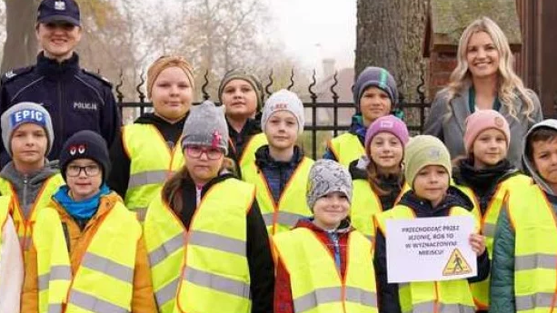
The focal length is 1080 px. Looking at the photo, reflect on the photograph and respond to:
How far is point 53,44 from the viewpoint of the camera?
576 cm

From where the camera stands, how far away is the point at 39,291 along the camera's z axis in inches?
190

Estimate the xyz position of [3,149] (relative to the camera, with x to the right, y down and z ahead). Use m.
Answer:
(-1.46, -0.04, 5.71)

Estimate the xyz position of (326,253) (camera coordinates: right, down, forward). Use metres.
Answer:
(0.21, 0.43, 4.79)

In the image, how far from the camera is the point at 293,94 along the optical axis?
18.2 feet

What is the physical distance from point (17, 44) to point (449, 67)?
28.1 meters

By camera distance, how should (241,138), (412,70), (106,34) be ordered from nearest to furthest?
(241,138), (412,70), (106,34)

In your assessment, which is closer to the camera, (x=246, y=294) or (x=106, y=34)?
(x=246, y=294)

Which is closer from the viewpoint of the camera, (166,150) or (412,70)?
(166,150)

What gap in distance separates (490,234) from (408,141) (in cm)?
61

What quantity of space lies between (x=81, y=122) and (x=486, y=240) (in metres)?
2.20

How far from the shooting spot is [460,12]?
8.41m

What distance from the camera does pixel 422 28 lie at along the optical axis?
8.81 meters

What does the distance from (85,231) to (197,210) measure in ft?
1.70

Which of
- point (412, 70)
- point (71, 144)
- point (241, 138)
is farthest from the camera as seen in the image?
point (412, 70)

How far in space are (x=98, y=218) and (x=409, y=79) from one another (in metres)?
4.47

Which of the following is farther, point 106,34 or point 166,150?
point 106,34

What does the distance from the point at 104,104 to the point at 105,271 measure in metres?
1.34

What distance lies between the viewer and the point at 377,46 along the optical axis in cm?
884

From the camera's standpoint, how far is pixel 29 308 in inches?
190

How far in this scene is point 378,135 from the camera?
524 cm

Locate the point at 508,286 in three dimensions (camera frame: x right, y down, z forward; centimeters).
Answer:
(107, 60, 499)

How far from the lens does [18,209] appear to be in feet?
16.6
